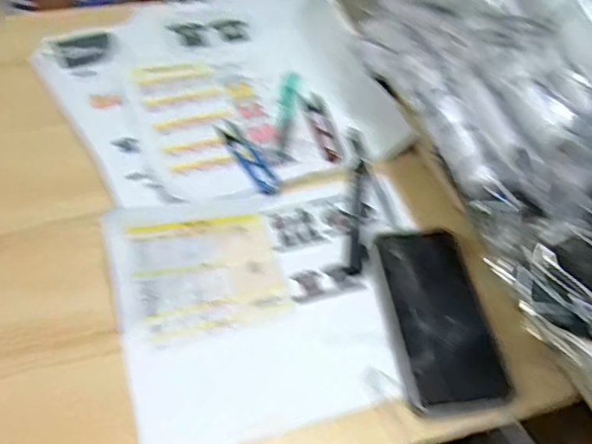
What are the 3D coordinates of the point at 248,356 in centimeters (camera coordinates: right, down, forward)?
(-3.7, 10.7, 44.7)

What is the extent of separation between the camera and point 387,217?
538 mm

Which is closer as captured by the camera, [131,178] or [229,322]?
[229,322]

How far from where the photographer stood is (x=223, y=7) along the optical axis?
728 millimetres

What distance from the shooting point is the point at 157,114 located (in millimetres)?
593

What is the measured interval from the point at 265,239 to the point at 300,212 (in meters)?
0.048

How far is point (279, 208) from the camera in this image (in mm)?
537

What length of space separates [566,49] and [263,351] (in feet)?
1.030

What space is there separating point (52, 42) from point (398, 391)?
539 mm

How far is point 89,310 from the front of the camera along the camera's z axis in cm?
44.9

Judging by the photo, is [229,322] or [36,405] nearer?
[36,405]

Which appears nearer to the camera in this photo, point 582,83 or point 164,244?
point 582,83

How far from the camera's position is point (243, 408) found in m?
0.419

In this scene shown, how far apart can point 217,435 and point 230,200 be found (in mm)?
214

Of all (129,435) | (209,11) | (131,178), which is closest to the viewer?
(129,435)

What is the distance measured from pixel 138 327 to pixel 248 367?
0.093m

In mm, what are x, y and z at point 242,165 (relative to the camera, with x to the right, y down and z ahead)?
(-53, -56, 560)

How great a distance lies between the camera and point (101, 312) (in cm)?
45.0

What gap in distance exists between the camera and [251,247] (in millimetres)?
503

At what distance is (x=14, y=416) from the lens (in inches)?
15.85

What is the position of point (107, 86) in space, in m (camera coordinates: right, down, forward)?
(-0.207, -0.149, 0.610)

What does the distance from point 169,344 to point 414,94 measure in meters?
0.309

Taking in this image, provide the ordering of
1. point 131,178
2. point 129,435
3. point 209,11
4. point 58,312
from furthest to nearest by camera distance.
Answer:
point 209,11, point 131,178, point 58,312, point 129,435
